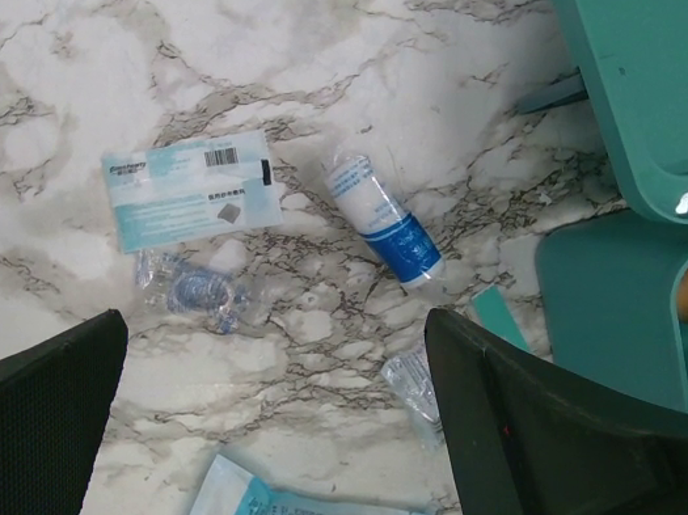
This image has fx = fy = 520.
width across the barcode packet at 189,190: 6 centimetres.
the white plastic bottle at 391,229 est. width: 3 centimetres.
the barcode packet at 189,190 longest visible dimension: 10 centimetres.
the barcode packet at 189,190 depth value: 32 centimetres.
